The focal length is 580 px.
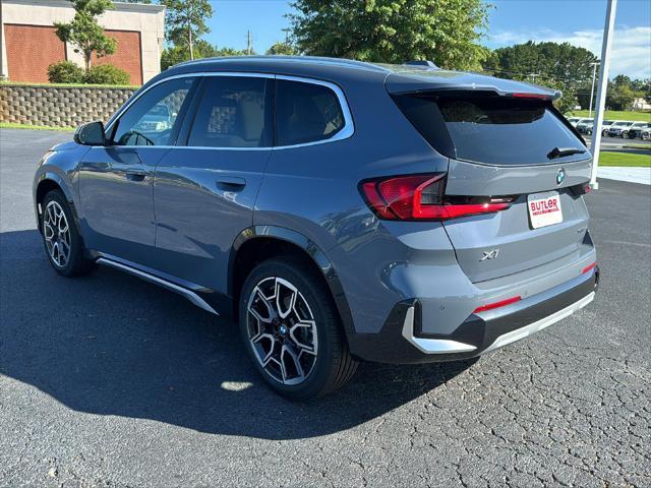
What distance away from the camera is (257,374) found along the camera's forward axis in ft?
11.6

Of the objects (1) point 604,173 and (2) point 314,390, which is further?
(1) point 604,173

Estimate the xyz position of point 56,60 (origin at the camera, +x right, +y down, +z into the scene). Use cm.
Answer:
(-1803, -1230, 3872)

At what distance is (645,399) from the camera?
330cm

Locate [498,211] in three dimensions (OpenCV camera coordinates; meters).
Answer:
(0.83, -0.15, 2.75)

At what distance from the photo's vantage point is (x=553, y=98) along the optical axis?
11.0ft

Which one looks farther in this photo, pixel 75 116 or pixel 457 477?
pixel 75 116

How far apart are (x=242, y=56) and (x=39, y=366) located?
7.74 ft

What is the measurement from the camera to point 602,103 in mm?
13656

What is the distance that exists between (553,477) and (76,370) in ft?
8.90

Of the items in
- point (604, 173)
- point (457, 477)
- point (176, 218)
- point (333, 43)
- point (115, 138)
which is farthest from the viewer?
point (333, 43)

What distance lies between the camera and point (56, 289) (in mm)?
4953

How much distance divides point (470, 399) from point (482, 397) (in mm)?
79

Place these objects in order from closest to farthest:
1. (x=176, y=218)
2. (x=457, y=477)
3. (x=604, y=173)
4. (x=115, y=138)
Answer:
(x=457, y=477), (x=176, y=218), (x=115, y=138), (x=604, y=173)

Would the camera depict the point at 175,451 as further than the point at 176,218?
No

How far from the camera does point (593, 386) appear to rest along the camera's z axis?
3.44 m

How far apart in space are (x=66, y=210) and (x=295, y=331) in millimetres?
2883

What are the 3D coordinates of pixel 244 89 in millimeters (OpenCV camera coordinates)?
(-499, -950, 3562)

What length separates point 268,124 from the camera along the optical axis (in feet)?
10.9

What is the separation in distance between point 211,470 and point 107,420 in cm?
73

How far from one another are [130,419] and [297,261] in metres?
1.19

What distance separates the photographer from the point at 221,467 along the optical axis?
263 cm

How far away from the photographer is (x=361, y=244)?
8.86 ft
